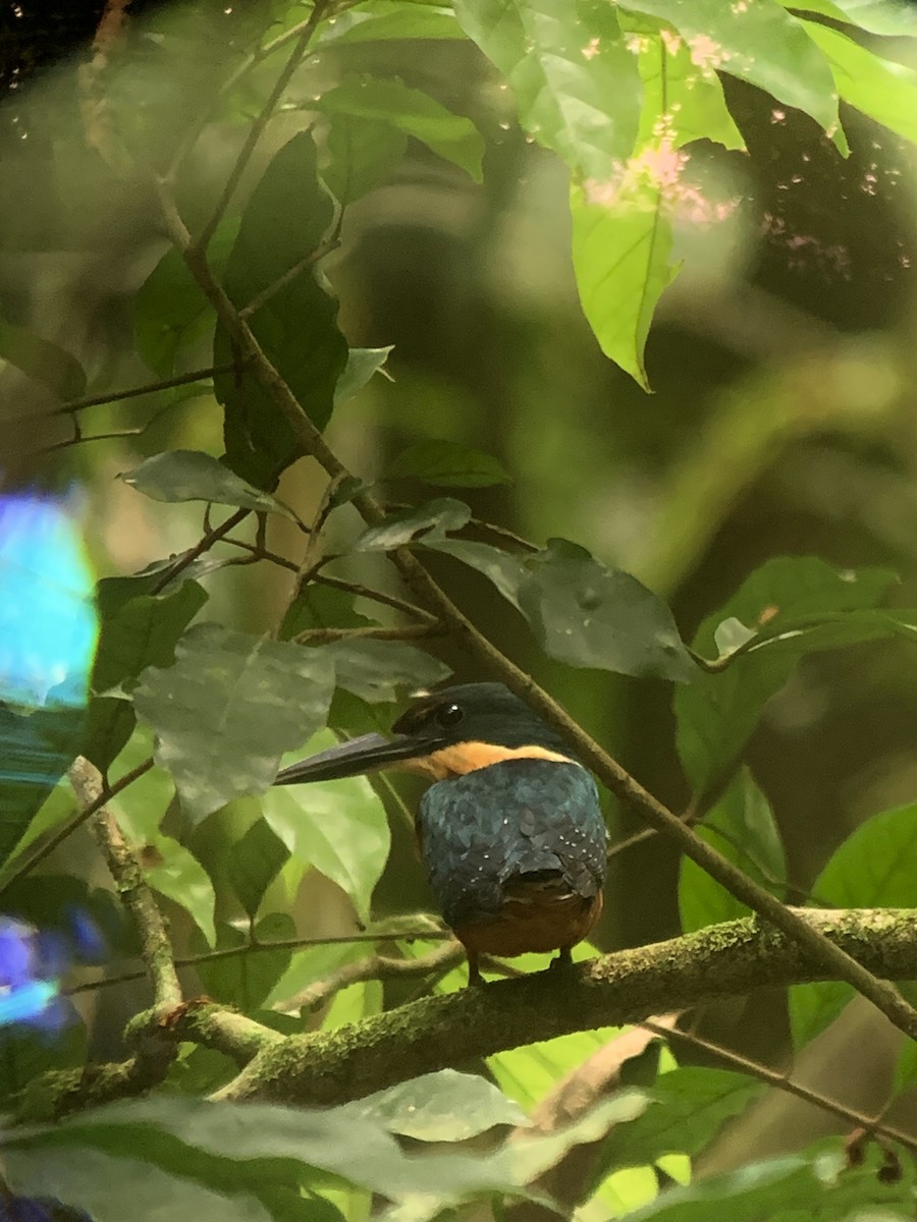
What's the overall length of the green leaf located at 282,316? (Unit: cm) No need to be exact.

11 cm

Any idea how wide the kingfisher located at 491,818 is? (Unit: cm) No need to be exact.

6 cm

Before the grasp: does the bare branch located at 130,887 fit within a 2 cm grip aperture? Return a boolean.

True

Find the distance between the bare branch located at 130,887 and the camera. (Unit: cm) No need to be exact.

60 cm

